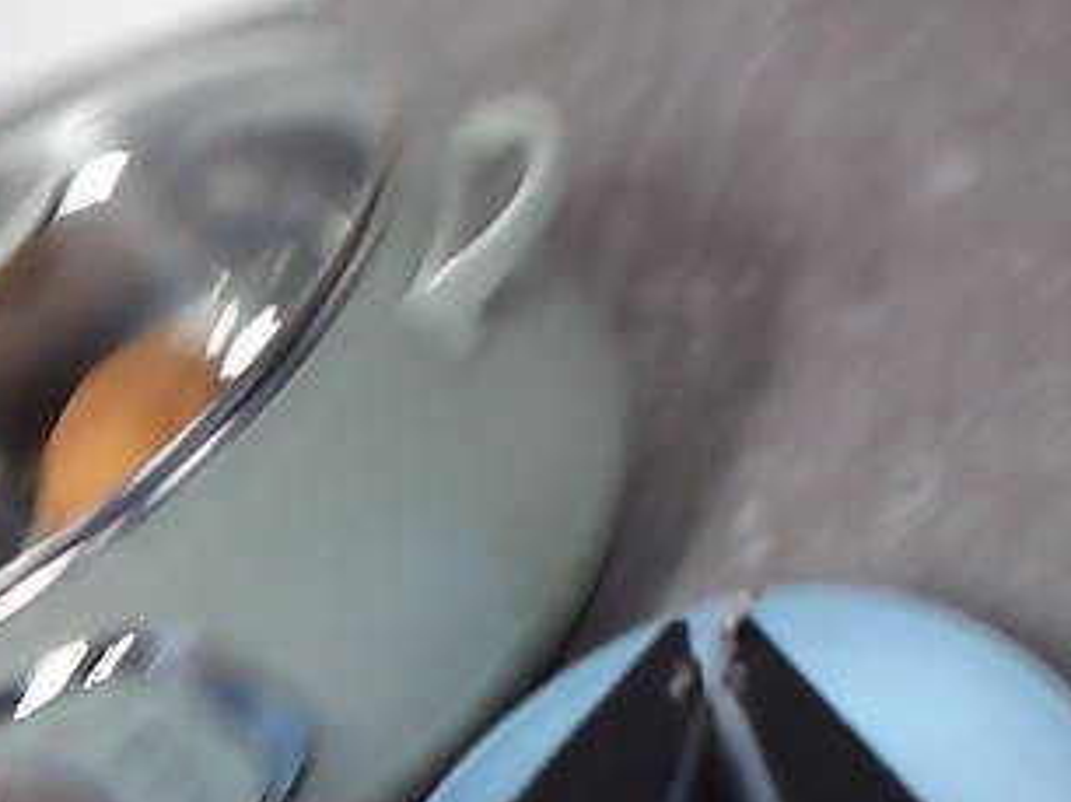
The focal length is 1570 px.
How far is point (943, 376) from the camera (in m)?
0.450
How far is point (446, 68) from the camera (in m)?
0.751
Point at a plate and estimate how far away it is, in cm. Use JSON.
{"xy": [1016, 747], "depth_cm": 34.4}
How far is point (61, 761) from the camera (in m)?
0.351
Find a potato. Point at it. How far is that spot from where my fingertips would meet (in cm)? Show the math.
Where the fingertips would meet: pixel (709, 660), depth ≈ 13.4 cm
Potato: pixel (127, 418), depth ≈ 43.7 cm
Ahead = object depth - fingertip depth = 43.7 - 13.4 = 30.3 cm
Right of the fingertips ≈ -16.1 cm
Down from the fingertips ≈ -0.9 cm
Total distance = sqrt(ahead^2 + right^2 + down^2) = sqrt(30.3^2 + (-16.1)^2 + (-0.9)^2) = 34.3 cm
